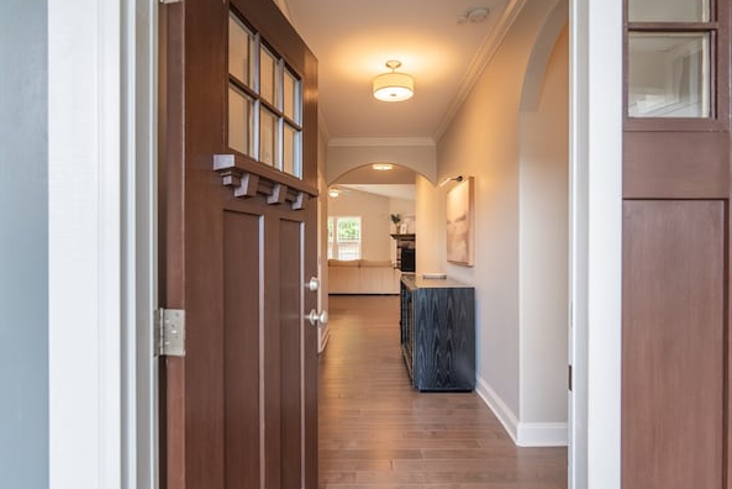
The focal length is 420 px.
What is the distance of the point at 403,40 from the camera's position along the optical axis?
2875mm

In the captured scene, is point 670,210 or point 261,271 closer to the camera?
point 670,210

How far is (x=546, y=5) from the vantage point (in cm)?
218

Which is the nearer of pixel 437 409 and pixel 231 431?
pixel 231 431

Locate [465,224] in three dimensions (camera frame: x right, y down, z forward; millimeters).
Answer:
(896, -182, 3724)

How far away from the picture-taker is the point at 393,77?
3282 millimetres

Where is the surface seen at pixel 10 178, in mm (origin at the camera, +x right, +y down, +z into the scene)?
(-672, -125, 791)

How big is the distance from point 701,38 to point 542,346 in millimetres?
1994

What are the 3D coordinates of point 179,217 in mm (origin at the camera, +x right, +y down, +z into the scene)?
(-401, -57, 897)

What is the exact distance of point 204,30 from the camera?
974 mm

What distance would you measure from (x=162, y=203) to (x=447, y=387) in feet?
10.2

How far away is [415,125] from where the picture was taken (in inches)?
196

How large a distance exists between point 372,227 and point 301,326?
493 inches

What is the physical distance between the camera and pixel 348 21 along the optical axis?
2.64 meters

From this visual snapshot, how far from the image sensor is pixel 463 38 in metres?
2.87

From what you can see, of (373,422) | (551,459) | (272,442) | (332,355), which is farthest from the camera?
(332,355)

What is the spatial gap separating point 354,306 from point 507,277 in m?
6.02

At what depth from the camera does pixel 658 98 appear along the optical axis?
3.20 feet

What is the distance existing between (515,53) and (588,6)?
1.85 m

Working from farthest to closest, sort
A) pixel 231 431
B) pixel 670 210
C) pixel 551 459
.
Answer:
pixel 551 459, pixel 231 431, pixel 670 210

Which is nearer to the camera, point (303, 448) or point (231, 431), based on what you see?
point (231, 431)

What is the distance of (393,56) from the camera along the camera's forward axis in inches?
123

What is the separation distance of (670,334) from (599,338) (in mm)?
171
